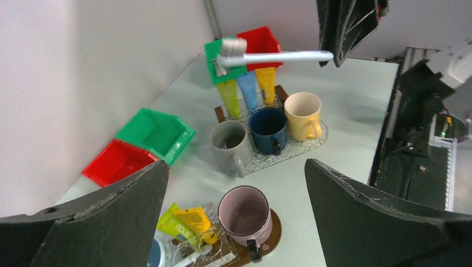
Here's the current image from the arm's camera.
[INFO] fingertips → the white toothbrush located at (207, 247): 12.2 inches
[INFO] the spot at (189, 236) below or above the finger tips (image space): below
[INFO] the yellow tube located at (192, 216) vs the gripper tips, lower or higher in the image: lower
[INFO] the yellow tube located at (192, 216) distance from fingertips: 10.1 inches
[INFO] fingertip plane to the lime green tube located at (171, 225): 2.0 inches
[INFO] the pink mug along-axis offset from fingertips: 3.9 inches
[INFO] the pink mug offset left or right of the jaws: 0.7 inches right
